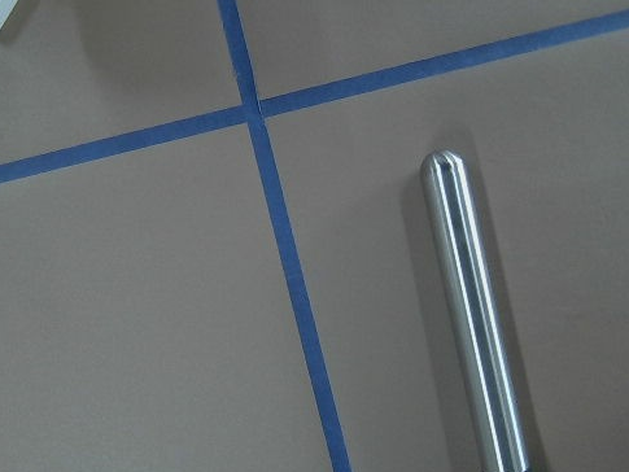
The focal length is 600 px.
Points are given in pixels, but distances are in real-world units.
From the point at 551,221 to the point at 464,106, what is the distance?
0.079 m

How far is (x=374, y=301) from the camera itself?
0.334 metres

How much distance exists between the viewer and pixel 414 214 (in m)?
0.333

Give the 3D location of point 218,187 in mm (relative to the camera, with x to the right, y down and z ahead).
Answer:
(-53, -27, 330)

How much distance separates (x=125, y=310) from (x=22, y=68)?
14.3 centimetres

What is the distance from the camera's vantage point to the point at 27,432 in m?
0.331

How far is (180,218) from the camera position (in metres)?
0.330

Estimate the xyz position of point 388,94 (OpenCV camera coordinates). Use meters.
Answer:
(0.040, -0.077, 0.331)

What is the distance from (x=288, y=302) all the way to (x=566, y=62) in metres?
0.200

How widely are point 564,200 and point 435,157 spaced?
0.078 meters

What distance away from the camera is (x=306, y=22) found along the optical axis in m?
0.329

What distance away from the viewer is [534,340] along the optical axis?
0.336 m

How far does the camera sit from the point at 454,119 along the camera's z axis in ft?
1.091

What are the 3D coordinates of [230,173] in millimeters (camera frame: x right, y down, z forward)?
(-46, -34, 330)

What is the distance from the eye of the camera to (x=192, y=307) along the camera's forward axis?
33.2 centimetres

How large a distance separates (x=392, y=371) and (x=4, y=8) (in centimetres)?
28.7

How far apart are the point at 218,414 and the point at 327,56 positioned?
0.676 ft

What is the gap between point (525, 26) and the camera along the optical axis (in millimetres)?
332
